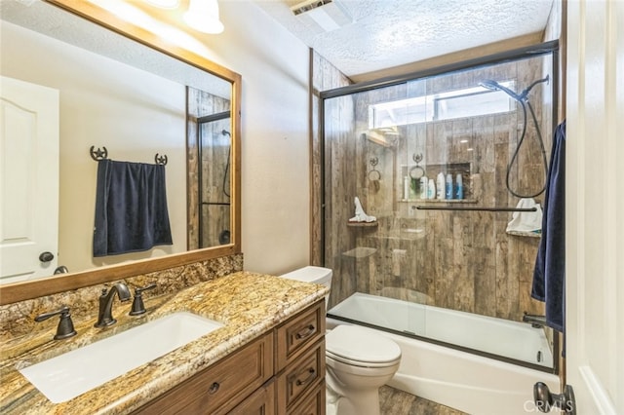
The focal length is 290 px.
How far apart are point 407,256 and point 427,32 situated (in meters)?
1.90

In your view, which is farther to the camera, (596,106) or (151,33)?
(151,33)

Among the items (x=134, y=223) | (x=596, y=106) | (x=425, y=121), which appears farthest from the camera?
(x=425, y=121)

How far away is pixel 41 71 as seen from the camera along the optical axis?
3.12 feet

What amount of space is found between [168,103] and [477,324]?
110 inches

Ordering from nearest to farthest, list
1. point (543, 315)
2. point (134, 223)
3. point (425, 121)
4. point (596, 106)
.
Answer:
point (596, 106) < point (134, 223) < point (543, 315) < point (425, 121)

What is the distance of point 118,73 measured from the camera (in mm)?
1151

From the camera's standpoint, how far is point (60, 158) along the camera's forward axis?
993 millimetres

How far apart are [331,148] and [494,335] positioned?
204 centimetres

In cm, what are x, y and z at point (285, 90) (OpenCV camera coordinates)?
(-19, -83, 205)

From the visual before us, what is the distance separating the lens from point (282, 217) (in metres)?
2.05

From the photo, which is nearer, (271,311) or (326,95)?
(271,311)

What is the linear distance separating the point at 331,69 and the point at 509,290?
2.49 meters

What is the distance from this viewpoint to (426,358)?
77.0 inches

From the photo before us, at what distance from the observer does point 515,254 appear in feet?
8.11

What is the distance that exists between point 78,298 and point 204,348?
560 mm

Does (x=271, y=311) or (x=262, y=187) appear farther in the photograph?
(x=262, y=187)

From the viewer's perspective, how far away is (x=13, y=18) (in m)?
0.89

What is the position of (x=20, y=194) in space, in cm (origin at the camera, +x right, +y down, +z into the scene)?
(-90, -4, 90)

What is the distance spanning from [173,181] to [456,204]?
2.40 m

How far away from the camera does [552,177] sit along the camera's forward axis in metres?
1.25

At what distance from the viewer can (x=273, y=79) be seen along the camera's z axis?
194cm

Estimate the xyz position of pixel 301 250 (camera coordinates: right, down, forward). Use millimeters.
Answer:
(-80, 337, 2260)
